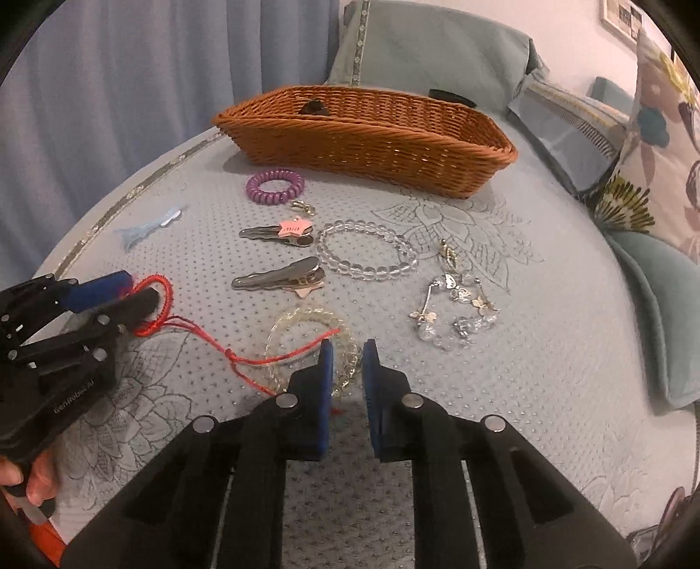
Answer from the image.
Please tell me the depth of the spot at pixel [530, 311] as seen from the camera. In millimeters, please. 150 mm
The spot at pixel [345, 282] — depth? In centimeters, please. 15.9 cm
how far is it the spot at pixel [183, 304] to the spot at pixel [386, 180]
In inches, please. 7.8 in
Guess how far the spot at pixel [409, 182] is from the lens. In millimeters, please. 233 mm
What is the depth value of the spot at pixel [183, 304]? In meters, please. 0.144 m
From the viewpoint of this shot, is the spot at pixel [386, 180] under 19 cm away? no
